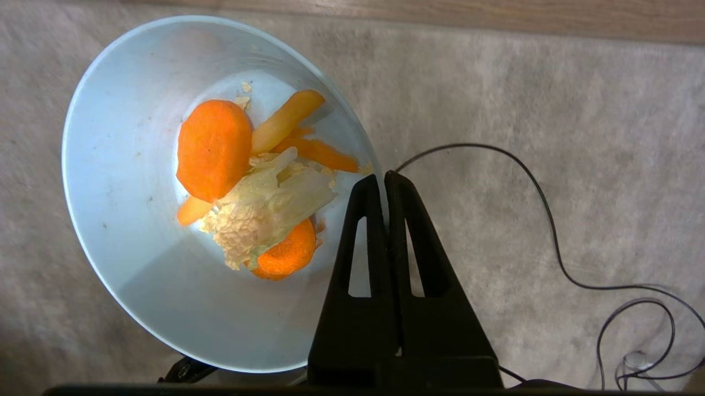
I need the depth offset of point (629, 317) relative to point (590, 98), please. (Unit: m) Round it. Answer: 0.24 meters.
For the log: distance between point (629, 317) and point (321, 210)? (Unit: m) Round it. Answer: 1.07 meters.
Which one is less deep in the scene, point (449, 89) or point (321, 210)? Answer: Point (321, 210).
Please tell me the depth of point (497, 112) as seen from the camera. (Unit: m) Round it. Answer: 0.65 meters.
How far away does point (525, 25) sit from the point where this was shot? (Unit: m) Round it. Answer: 0.60 meters.
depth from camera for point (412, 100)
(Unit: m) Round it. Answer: 0.63 meters.
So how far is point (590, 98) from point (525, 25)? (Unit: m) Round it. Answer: 0.19 meters.
